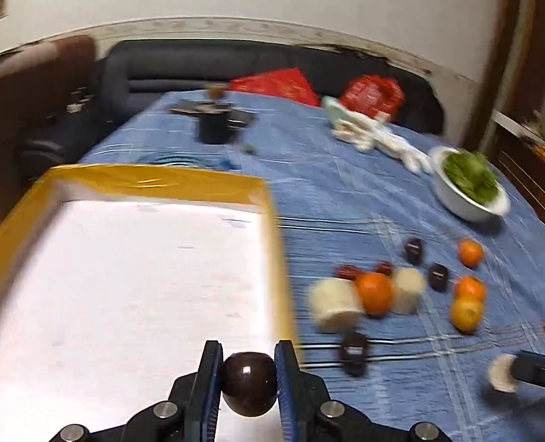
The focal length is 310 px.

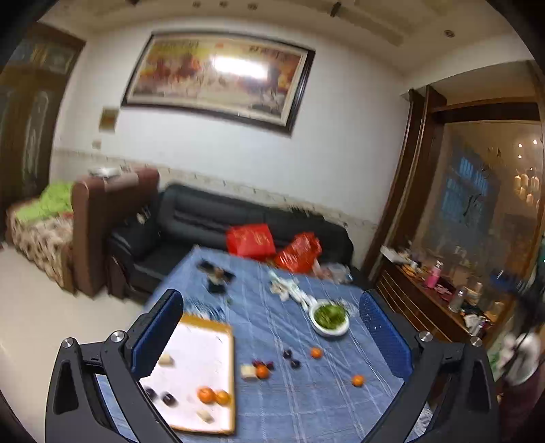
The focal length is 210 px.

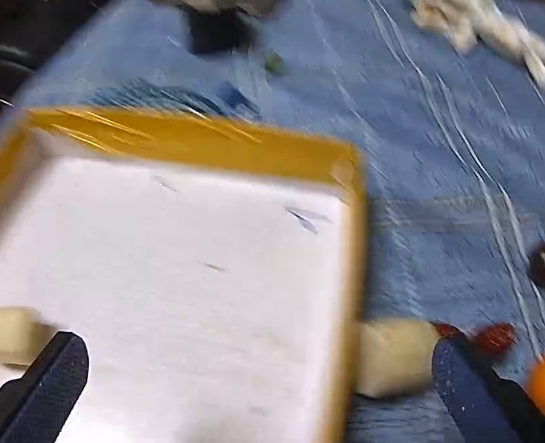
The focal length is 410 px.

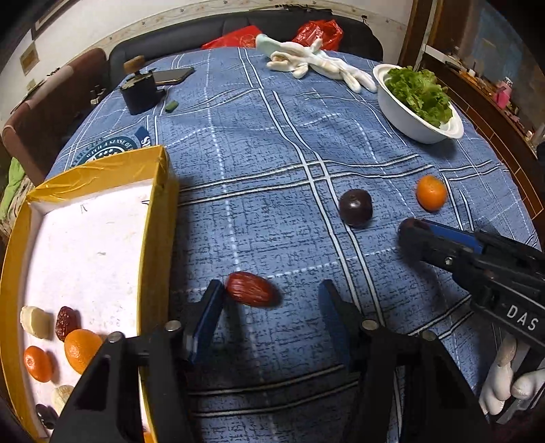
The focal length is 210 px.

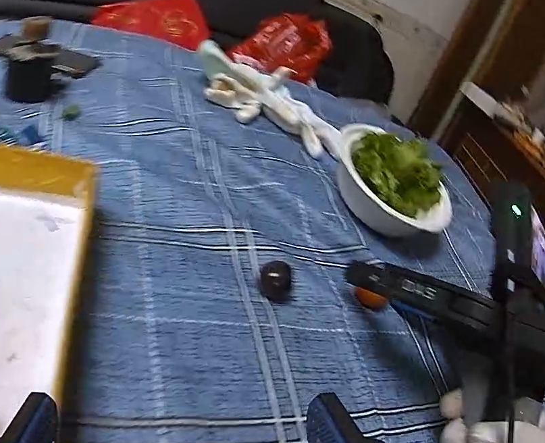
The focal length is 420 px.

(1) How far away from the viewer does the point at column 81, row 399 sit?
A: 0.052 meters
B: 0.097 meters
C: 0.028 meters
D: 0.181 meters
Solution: D
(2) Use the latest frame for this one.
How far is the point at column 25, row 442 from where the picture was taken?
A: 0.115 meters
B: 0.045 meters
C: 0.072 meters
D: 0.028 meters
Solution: C
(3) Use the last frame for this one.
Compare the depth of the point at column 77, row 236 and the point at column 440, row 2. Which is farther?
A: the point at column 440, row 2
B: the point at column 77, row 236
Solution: A
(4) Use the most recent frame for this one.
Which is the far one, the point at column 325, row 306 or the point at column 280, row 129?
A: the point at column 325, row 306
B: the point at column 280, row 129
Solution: B
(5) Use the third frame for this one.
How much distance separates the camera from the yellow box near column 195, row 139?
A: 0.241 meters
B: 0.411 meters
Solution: A
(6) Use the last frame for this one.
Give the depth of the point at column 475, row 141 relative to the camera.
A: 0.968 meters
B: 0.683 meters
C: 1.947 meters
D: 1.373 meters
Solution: D
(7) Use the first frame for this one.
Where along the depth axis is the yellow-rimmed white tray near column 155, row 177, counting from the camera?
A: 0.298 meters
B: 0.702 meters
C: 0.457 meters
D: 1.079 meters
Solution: A
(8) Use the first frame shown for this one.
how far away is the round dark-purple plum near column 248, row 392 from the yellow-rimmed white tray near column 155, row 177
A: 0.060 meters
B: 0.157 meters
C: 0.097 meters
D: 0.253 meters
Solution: D
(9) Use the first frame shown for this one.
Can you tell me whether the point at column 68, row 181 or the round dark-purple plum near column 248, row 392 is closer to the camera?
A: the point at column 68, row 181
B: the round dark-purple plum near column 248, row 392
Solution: B
